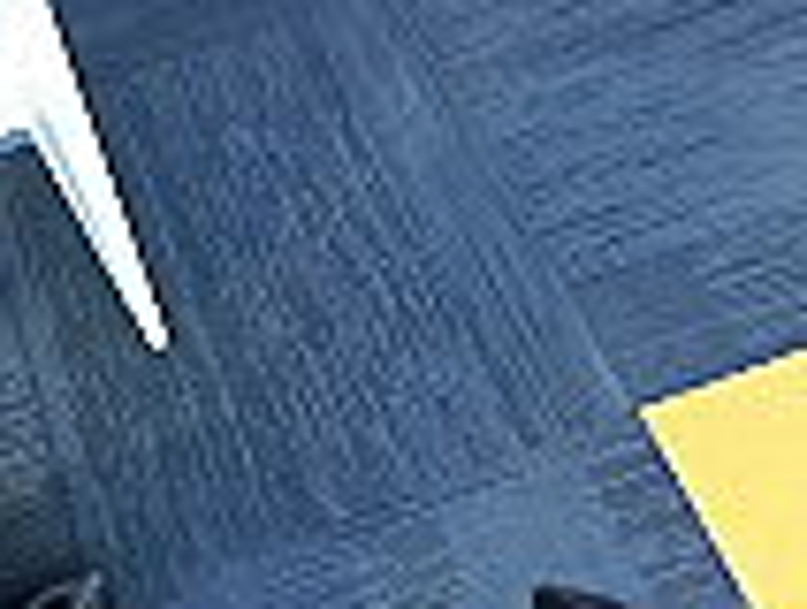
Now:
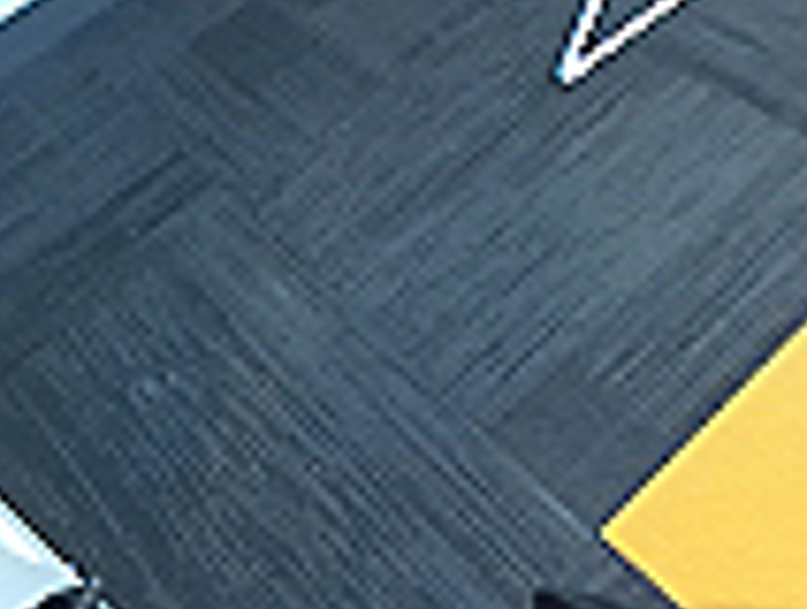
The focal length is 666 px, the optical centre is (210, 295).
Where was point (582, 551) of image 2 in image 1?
[614, 420]
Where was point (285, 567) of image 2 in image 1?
[320, 336]
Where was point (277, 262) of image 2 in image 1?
[417, 61]
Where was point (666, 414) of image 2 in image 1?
[758, 330]
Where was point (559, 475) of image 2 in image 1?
[621, 347]
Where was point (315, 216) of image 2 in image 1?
[473, 28]
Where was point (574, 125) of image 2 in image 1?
[796, 23]
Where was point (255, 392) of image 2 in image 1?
[347, 174]
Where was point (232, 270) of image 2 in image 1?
[367, 53]
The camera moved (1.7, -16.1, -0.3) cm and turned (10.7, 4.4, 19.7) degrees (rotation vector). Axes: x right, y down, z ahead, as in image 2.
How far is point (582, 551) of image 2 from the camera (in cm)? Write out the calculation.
Same point in image 1: (614, 420)
Lens distortion: small
Without the rotation = (614, 420) rotated by (-10.7, -4.4, -19.7) degrees = (598, 407)
Parallax in y = 407 − 551 = -144 px
Pixels from centre = 407 − 295 = 112 px
Depth = (focal length × move down − pixels from centre × move ahead) / parallax = (666 × (-16.1) − 112 × (-0.3)) / (-144) = (-10722.6 − (-33.6)) / (-144) = -10689 / (-144) = 74.2 cm
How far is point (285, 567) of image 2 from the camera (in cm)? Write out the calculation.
Same point in image 1: (320, 336)
Lens distortion: small
Without the rotation = (320, 336) rotated by (-10.7, -4.4, -19.7) degrees = (300, 428)
Parallax in y = 428 − 567 = -139 px
Pixels from centre = 428 − 295 = 133 px
Depth = (focal length × move down − pixels from centre × move ahead) / parallax = (666 × (-16.1) − 133 × (-0.3)) / (-139) = (-10722.6 − (-39.9)) / (-139) = -10682.7 / (-139) = 76.9 cm
